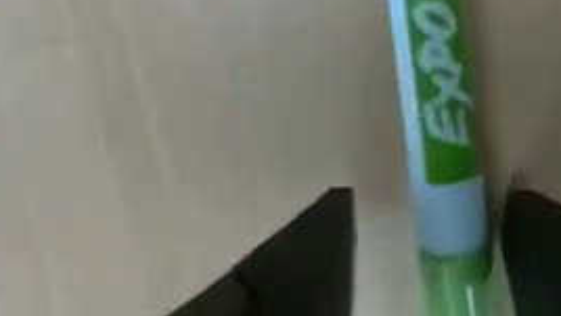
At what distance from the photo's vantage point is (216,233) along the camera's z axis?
131mm

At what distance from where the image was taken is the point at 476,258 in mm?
103

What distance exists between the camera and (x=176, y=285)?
13.9 centimetres

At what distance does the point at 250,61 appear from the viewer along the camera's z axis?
0.115 meters

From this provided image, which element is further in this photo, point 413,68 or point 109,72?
point 109,72

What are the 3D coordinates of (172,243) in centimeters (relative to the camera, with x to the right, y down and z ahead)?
(-2.0, 1.6, 13.6)

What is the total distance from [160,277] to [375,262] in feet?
0.149

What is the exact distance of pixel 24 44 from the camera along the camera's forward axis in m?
0.132

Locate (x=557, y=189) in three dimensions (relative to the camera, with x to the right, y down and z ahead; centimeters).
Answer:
(4.3, 0.5, 10.2)

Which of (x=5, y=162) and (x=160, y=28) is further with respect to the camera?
(x=5, y=162)

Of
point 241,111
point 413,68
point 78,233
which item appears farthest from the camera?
point 78,233

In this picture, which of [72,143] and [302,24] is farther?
[72,143]

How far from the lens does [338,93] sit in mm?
111

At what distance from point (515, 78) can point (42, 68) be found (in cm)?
8.7

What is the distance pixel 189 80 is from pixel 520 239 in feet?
0.203

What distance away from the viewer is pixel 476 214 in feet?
0.333

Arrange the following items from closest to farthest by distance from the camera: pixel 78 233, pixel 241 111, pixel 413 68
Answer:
pixel 413 68 → pixel 241 111 → pixel 78 233

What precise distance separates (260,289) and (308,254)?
1.1 cm

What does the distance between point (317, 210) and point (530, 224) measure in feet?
0.096

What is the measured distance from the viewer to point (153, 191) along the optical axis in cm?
13.3

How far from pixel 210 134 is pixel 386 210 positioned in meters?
0.034

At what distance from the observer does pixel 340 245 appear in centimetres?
10.0

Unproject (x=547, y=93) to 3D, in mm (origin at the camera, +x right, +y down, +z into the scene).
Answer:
(40, -10, 97)
